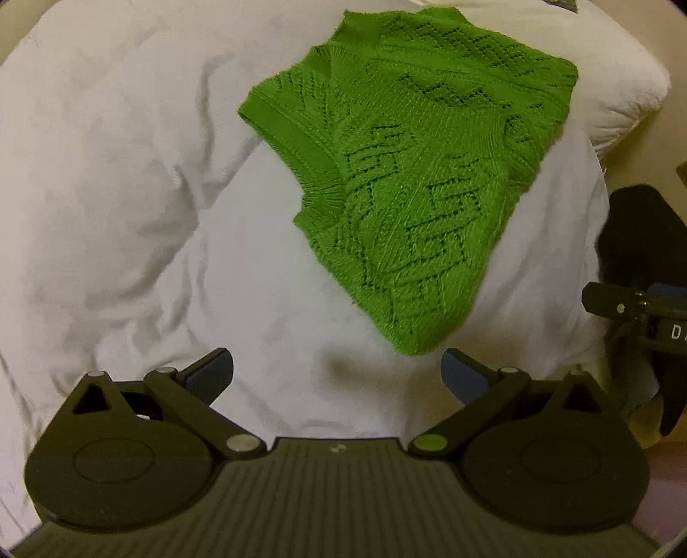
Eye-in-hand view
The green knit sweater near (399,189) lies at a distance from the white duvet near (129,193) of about 0.270 metres.
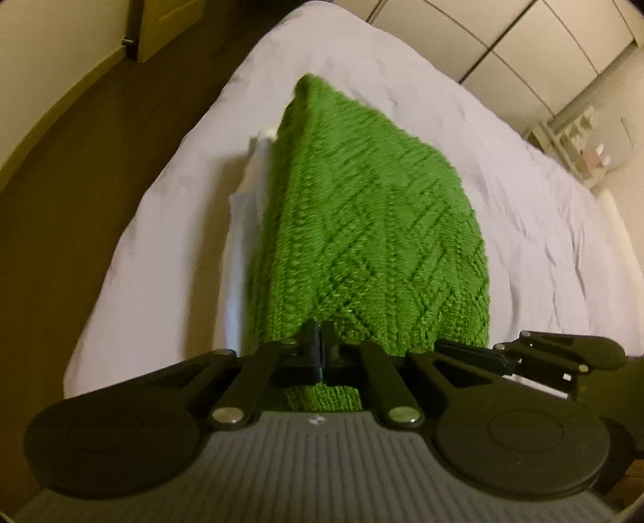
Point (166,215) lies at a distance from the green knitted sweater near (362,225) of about 0.170 metres.
